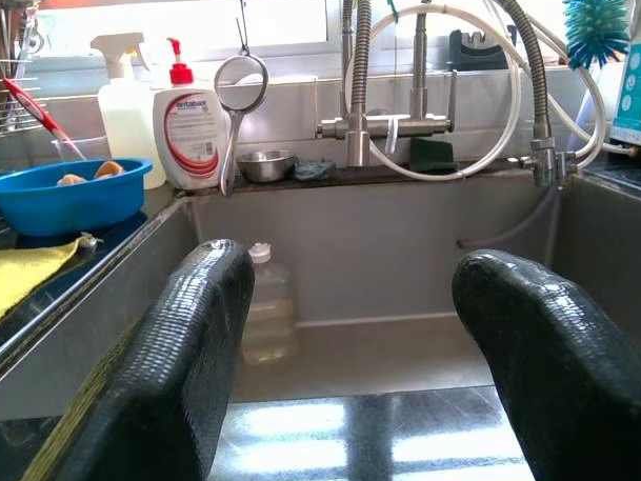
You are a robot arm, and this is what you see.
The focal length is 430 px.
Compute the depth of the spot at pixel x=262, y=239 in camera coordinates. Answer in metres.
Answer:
0.600 metres.
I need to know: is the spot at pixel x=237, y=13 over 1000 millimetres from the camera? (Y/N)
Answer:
N.
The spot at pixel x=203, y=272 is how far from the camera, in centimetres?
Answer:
7.7 centimetres.
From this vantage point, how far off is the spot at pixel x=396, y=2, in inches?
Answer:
20.8 inches.
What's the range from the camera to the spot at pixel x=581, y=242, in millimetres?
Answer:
536 millimetres.
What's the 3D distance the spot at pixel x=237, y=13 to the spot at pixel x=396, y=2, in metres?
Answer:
0.216 metres.
